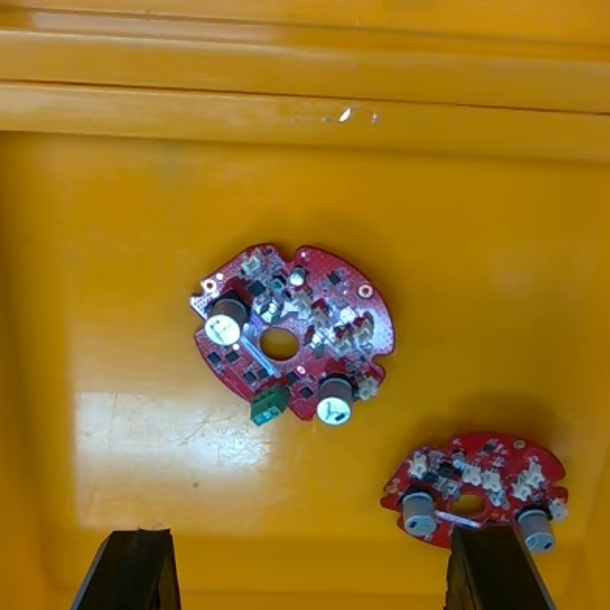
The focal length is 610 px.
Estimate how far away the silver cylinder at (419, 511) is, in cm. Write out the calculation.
True size: about 2.3 cm
Endpoints: (419, 492), (419, 537)
Size in pixels = 537 - 492 = 45 px
Distance from the camera = focal length * true size / size in pixels = 610 * 2.3 / 45 = 31.2 cm
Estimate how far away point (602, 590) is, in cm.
31.9
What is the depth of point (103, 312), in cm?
28.5
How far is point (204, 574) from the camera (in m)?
0.346
